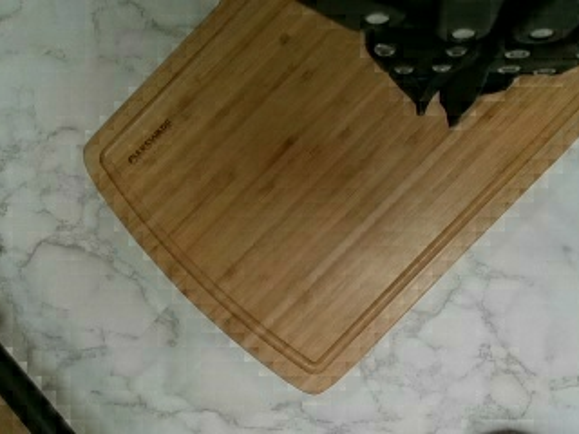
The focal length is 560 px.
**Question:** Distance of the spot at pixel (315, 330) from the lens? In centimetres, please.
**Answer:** 47.2

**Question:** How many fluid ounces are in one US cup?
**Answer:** 8 fluid ounces

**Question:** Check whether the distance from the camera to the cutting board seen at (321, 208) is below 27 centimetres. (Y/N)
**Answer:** N.

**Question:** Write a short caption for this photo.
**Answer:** Gripper above a wooden cutting board

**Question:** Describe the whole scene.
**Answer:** A brown wooden board with a groove around its edge lies at an angle on a pale surface with grey marble-like veins. Dark gripper fingers with round metal fasteners reach in at the top right. A dark diagonal strip crosses the bottom left corner, and a small part of something dark shows at the bottom edge.

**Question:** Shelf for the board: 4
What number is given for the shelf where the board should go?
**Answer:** 4

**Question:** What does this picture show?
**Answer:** It shows a wooden cutting board lying on a white marble-patterned surface, with a dark gripper reaching in from the top right.

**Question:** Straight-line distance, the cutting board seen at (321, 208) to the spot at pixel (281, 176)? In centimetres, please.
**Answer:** 4.5

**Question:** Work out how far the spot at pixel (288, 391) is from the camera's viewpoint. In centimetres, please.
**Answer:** 48.6

